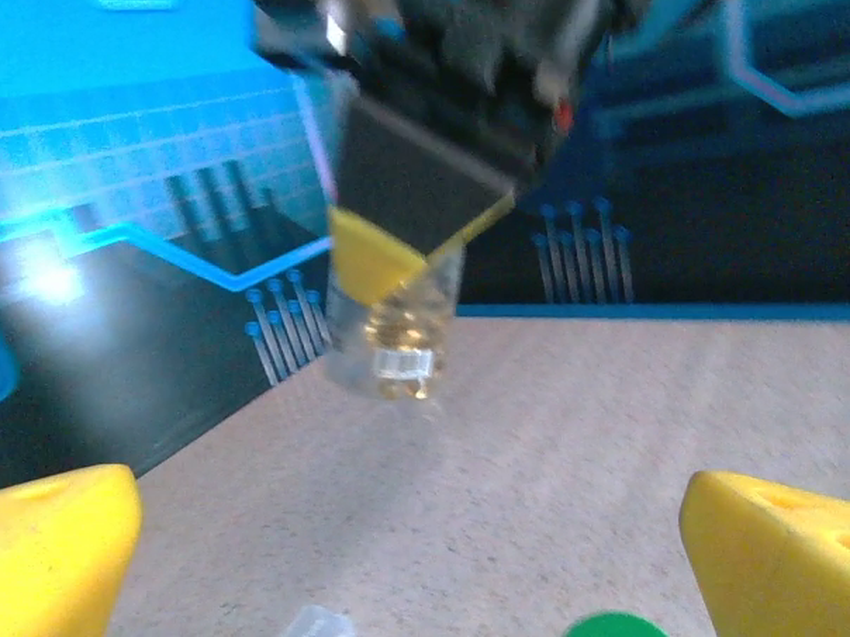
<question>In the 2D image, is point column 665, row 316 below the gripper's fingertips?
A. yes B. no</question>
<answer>B</answer>
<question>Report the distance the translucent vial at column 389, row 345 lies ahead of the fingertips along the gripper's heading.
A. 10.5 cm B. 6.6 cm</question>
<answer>A</answer>
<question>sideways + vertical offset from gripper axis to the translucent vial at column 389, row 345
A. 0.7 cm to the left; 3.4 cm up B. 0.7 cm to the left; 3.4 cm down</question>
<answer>B</answer>
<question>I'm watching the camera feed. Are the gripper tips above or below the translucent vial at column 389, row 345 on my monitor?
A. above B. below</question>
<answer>B</answer>
